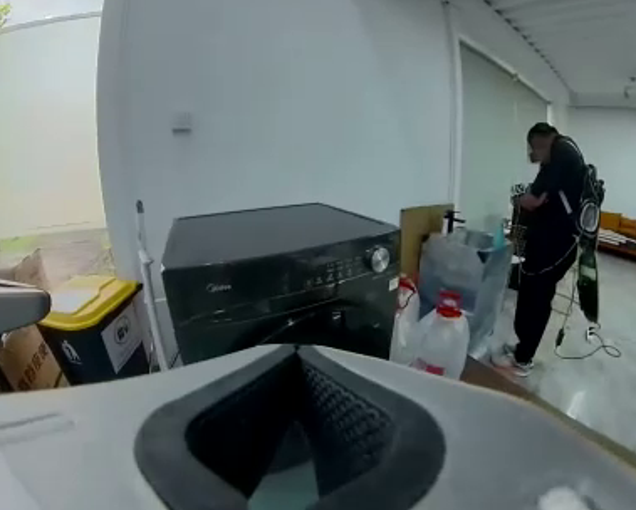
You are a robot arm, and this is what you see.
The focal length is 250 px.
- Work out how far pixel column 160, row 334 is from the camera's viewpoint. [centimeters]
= 68
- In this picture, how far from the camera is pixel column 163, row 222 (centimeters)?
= 101
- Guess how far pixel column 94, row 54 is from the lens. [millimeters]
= 745
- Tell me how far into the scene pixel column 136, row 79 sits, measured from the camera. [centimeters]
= 75
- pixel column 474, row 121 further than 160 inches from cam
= Nope.
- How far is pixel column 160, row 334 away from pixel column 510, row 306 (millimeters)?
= 2914
